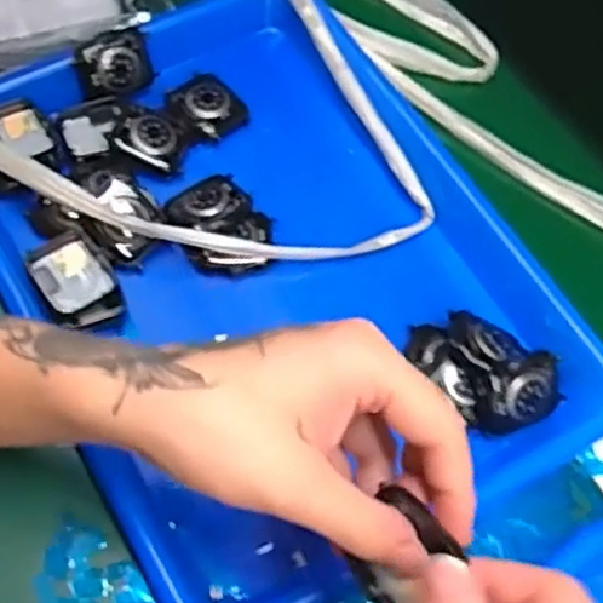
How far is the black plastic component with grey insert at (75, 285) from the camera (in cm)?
42.4
